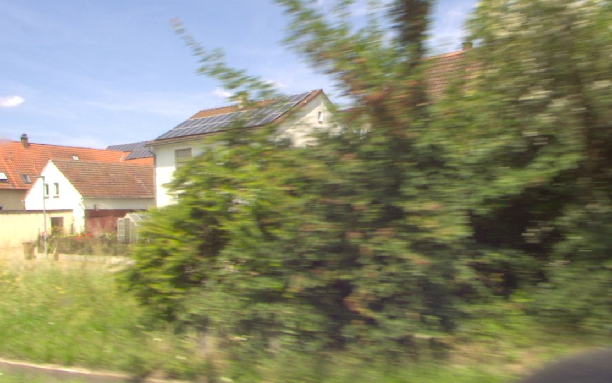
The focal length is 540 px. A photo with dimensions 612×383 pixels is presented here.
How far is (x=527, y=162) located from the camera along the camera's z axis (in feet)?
20.3

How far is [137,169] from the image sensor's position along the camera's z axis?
163 ft

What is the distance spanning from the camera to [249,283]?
480cm

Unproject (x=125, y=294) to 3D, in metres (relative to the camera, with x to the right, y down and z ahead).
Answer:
(-1.86, 1.03, 5.66)

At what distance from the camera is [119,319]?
634cm

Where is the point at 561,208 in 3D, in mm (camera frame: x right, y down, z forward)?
(2899, 179, 5968)

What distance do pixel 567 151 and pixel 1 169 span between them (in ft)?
185

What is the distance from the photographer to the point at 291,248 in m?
5.33

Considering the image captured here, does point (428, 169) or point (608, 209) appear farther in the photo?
point (608, 209)

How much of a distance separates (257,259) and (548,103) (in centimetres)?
296

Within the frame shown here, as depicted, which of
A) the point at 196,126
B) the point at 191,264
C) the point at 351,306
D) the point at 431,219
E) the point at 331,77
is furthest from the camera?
the point at 196,126

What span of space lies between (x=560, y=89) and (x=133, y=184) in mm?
45154

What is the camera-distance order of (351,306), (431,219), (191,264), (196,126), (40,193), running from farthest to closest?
(40,193) → (196,126) → (191,264) → (351,306) → (431,219)

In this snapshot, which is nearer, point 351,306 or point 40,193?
point 351,306

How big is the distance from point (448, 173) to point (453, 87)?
1.52 meters

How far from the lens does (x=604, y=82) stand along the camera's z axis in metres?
5.07

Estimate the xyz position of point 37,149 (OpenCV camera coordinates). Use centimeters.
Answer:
(-2749, -409, 5742)

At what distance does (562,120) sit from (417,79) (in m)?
1.50

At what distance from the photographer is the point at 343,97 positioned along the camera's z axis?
496 centimetres

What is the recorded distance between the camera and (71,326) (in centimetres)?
638

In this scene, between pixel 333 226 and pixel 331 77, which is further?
pixel 333 226

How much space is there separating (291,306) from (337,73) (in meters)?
2.16

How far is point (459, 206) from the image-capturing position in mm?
4886
